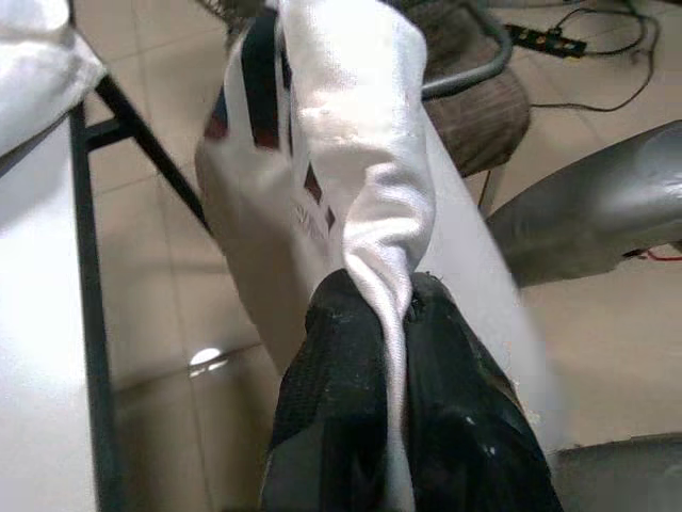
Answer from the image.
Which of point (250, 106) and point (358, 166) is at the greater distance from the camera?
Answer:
Point (250, 106)
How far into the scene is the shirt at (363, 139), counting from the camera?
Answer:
0.082 m
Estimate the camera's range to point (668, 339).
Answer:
0.868 m
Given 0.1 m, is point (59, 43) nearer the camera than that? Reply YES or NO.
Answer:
NO
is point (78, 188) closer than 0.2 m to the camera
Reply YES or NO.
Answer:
NO
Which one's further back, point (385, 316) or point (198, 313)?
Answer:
Point (198, 313)
